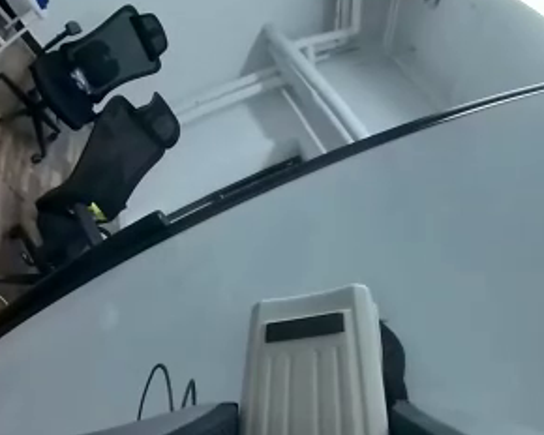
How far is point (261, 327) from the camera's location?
102mm

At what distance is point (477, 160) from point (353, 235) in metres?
0.130

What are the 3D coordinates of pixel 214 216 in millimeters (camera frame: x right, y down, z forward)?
(-52, -1, 263)

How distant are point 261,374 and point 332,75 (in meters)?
2.822

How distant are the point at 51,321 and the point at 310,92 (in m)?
2.274

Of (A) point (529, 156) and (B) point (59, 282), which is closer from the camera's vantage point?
(A) point (529, 156)

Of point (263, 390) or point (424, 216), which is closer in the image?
point (263, 390)

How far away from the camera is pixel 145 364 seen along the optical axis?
0.156 meters

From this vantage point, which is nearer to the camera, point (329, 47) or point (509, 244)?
point (509, 244)

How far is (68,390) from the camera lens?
0.160m

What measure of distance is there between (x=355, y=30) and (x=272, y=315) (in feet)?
9.898

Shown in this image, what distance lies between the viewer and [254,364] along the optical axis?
3.70 inches

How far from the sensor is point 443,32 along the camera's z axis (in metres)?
1.961

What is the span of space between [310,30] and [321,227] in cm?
305.2

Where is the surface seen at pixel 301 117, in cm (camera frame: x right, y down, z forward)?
(24.5, -90.3, 253.5)

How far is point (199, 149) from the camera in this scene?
257.5cm

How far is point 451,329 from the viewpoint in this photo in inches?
4.21

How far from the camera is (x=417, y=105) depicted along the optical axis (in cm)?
224.2

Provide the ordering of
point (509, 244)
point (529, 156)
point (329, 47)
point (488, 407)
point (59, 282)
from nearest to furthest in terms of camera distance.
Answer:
point (488, 407), point (509, 244), point (529, 156), point (59, 282), point (329, 47)

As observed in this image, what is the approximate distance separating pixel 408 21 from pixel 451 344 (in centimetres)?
309.2

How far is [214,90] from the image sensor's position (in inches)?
102.77

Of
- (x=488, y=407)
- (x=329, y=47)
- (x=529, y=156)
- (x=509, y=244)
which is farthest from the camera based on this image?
(x=329, y=47)

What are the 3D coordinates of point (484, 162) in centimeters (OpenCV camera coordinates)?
(16.9, -5.2, 19.4)
